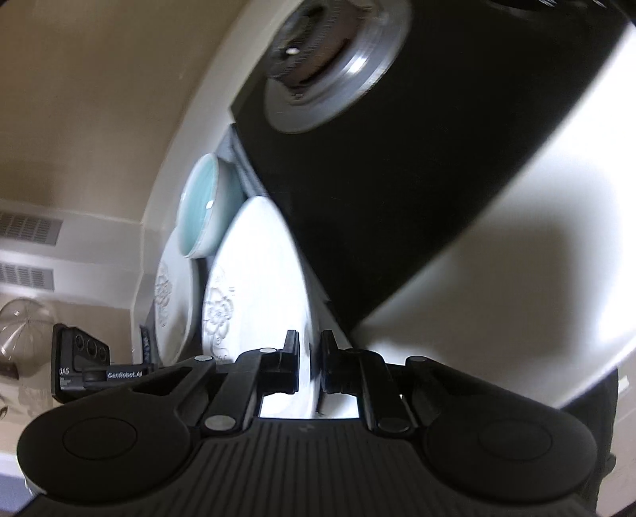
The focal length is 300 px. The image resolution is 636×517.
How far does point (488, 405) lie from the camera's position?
59mm

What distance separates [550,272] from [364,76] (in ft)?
0.524

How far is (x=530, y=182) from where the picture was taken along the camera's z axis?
0.345 feet

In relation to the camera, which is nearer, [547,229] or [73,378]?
[547,229]

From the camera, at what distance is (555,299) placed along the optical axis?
95 millimetres

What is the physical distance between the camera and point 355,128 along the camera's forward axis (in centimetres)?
17.3

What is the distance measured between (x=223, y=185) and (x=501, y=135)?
9.20 inches

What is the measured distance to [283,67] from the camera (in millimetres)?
197

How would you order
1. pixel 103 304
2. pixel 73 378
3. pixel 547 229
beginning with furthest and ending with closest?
pixel 103 304 → pixel 73 378 → pixel 547 229

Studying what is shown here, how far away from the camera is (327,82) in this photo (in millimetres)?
186

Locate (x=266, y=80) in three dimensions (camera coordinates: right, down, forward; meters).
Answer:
(-0.057, -0.221, 0.293)

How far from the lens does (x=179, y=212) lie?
331 millimetres

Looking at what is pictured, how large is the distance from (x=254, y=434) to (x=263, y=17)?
1.703ft

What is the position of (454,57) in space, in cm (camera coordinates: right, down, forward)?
(7.7, -11.6, 11.9)

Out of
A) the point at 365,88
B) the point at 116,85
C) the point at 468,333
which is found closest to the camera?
the point at 468,333

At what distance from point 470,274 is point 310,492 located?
122mm

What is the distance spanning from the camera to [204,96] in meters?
0.422

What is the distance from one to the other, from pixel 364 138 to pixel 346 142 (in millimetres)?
15

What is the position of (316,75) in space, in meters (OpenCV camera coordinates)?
(0.001, -0.151, 0.196)

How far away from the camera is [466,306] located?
0.129 meters

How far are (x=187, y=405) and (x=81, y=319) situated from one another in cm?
67.2

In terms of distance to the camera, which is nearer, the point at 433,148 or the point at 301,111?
the point at 433,148

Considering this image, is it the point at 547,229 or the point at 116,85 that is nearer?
the point at 547,229
